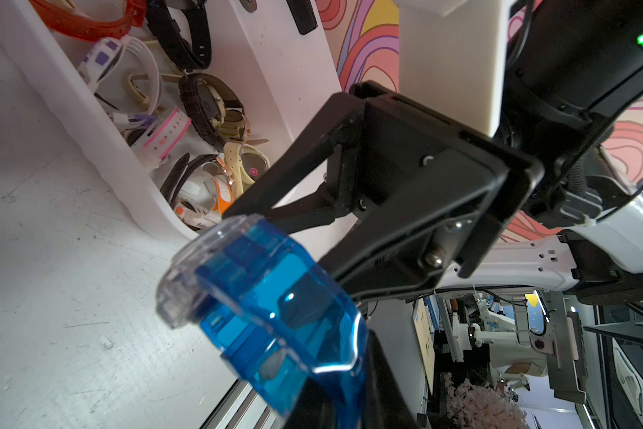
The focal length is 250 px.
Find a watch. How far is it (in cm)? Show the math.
Position in the image: (194, 58)
Endpoints: (149, 29), (207, 22)
Size in pixels = sqrt((207 - 149)^2 + (29 - 22)^2) = 58 px
True size ≈ 5.1 cm
Depth = focal length * true size / size in pixels = 250 * 5.1 / 58 = 22.0 cm
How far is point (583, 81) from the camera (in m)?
0.127
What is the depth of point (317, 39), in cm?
53.8
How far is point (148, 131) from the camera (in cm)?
18.6
